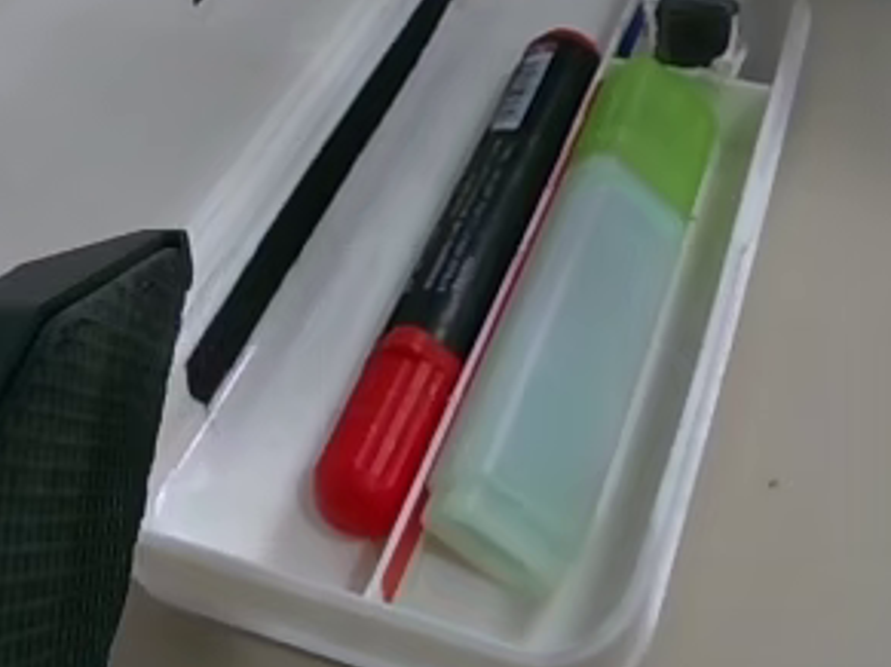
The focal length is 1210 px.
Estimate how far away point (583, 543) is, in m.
0.191
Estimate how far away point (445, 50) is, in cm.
28.4
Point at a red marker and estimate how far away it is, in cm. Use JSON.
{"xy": [372, 460], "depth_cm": 18.9}
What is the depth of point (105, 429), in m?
0.084
